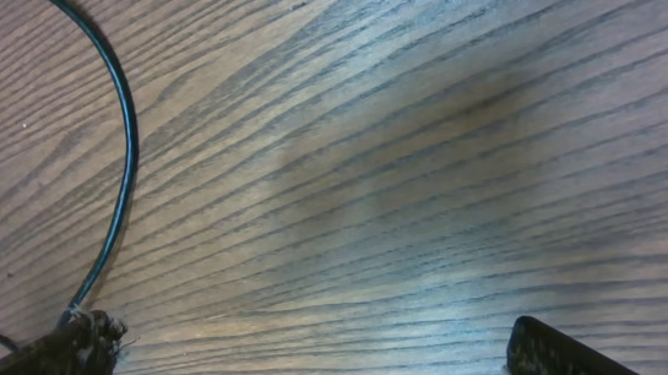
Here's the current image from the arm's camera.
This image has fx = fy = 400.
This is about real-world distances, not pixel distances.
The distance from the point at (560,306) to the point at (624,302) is 22 millimetres.
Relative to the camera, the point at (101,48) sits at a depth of 182 millimetres.
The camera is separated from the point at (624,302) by 159 millimetres.
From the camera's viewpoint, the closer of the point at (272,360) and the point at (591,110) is the point at (591,110).
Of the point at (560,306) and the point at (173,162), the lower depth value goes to the point at (560,306).
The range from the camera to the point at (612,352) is 165 millimetres.
